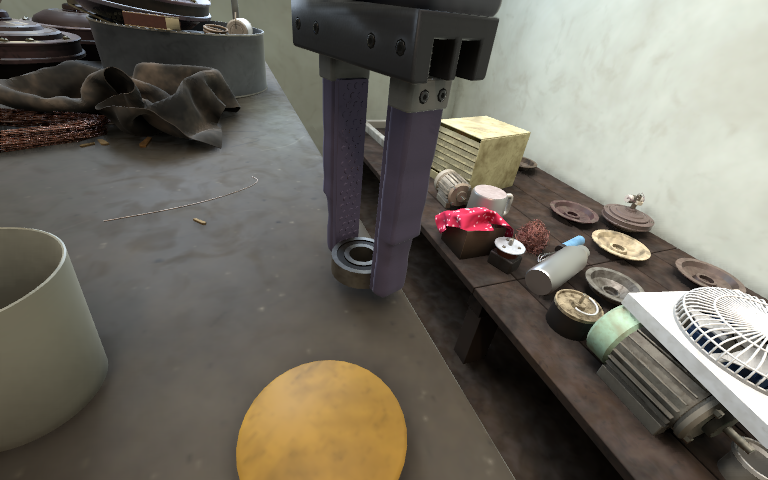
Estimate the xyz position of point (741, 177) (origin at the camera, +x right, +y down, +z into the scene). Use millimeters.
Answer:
(1106, -193, 1067)

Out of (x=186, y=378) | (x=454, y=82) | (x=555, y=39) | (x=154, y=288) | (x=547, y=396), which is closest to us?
(x=186, y=378)

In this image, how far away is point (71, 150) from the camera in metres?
0.315

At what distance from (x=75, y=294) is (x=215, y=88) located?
37.1 cm

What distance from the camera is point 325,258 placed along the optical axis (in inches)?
8.90

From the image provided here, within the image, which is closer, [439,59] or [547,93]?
[439,59]

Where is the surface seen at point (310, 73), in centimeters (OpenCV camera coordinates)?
(-42.3, -95.8, 198.3)

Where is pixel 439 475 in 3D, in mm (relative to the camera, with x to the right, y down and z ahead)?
(20, 87, 127)

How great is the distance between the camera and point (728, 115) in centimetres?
107.8

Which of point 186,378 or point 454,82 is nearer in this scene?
point 186,378

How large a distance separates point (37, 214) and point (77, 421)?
6.95 inches

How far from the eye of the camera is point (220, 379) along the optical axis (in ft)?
0.487

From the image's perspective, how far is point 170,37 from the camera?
0.442 meters

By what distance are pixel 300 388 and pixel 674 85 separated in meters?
1.606

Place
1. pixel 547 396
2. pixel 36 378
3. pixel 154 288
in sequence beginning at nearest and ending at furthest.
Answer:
pixel 36 378 < pixel 154 288 < pixel 547 396

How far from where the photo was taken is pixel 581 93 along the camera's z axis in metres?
1.525

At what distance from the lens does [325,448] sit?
121 millimetres

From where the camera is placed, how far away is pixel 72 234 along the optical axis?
217mm

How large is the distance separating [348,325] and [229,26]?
21.66 inches

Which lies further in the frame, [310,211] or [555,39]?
[555,39]

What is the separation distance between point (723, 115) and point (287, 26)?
1.889 metres

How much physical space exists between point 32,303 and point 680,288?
4.452 feet

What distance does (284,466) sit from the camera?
115 millimetres
